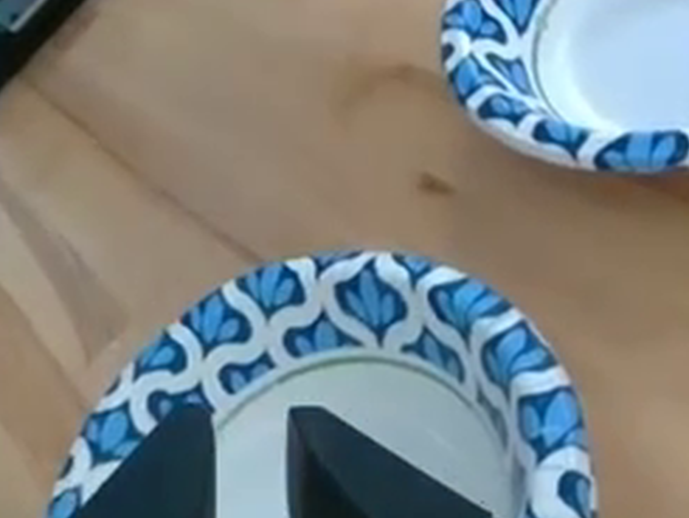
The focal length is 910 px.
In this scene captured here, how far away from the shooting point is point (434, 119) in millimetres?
424

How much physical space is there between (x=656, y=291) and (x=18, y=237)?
35.9 centimetres

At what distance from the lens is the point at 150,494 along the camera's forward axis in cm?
7.7

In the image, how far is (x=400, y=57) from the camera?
458 millimetres

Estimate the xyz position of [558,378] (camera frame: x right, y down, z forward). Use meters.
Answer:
(0.058, 0.033, 0.267)

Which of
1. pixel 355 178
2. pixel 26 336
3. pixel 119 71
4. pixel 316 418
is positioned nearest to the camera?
pixel 316 418

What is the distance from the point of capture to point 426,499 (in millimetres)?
82

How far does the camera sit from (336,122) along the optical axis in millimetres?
453

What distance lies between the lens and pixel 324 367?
0.34 metres

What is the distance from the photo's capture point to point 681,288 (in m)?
0.33

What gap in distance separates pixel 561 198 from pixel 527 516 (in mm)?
156

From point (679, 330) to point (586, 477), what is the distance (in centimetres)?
8.8

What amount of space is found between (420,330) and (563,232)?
3.01 inches

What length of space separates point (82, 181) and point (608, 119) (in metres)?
0.30

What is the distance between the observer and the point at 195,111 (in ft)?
1.69

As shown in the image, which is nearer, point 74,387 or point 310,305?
point 310,305

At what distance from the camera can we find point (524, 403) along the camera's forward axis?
26.7 cm

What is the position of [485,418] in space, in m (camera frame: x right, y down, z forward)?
(0.043, 0.051, 0.303)

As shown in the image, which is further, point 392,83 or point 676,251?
point 392,83

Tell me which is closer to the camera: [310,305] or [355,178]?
[310,305]

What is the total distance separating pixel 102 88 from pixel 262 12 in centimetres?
11.9

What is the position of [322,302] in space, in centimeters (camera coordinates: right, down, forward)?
(-0.9, 1.6, 33.3)

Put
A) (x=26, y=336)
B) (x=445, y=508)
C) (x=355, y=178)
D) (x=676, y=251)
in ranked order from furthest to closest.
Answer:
1. (x=26, y=336)
2. (x=355, y=178)
3. (x=676, y=251)
4. (x=445, y=508)
